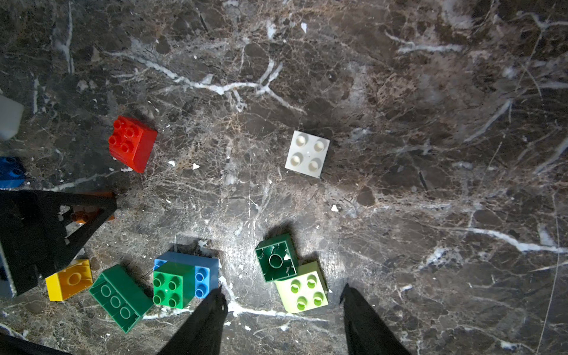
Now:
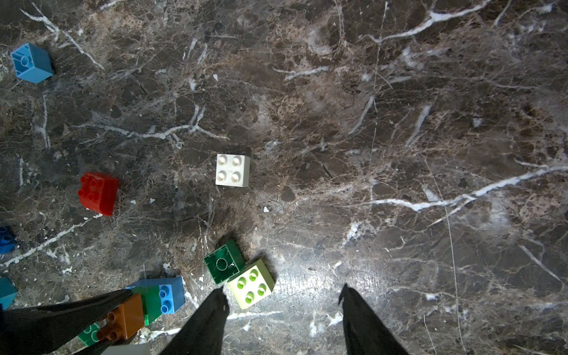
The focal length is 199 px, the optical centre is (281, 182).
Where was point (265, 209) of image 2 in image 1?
[334, 208]
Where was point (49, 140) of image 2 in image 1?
[73, 64]
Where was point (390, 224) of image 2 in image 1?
[483, 259]
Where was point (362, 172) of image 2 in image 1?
[467, 191]
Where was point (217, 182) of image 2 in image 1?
[289, 165]
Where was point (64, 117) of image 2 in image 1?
[95, 38]
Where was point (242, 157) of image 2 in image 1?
[327, 142]
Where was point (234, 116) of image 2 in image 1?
[318, 85]
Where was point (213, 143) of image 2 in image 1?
[284, 114]
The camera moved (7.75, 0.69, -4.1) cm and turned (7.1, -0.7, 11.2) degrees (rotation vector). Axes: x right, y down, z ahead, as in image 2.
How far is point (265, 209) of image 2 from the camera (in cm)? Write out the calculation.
In image 1: (334, 208)
Lens distortion: small
Corrected for the turn = (334, 208) rotated by (-7.1, 0.7, -11.2) degrees = (344, 222)
Parallax in x = 344 − 265 = 79 px
Pixels from centre = 344 − 281 = 63 px
Depth = (focal length × move right − pixels from centre × move ahead) ÷ parallax = (199 × 7.75 − 63 × (-4.1)) ÷ 79 = (1542.25 − (-258.3)) ÷ 79 = 1800.55 ÷ 79 = 22.8 cm
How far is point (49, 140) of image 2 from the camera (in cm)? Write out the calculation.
In image 1: (73, 64)
Lens distortion: small, but non-square pixels can throw off triangulation
Depth by eye ≈ 28.2 cm
